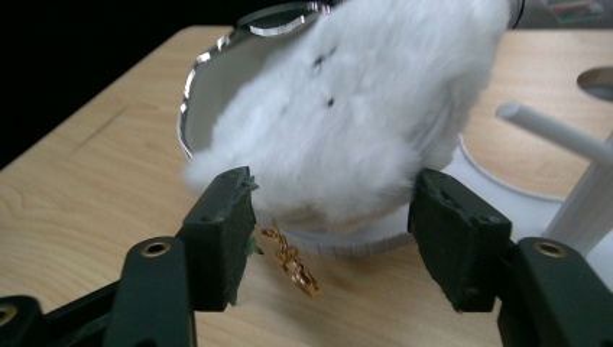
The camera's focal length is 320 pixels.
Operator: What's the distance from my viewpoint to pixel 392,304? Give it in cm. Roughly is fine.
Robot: It's 18 centimetres away.
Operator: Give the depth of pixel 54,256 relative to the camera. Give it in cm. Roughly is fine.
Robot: It's 25 centimetres away.
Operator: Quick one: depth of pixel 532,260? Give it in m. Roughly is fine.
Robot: Its depth is about 0.06 metres.
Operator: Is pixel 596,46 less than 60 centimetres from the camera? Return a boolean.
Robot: true
